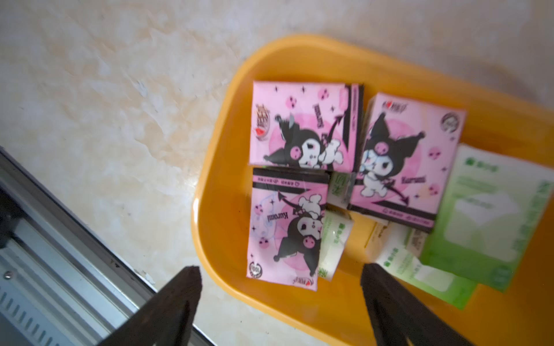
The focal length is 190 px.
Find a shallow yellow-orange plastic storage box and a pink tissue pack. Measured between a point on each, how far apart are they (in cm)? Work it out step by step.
Shallow yellow-orange plastic storage box: at (497, 113), depth ≈ 11.4 cm
Pink tissue pack: at (414, 130), depth ≈ 11.7 cm
Offset across the image ≈ 4.7 cm
Depth offset = 11.7 - 11.4 = 0.3 cm
Straight-line distance = √(offset across the image² + depth offset²) = √(4.7² + 0.3²) = 4.7 cm
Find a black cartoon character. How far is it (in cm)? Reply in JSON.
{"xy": [385, 152], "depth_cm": 12.0}
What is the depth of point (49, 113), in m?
0.210
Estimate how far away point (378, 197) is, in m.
0.123
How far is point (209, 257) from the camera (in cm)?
13.1
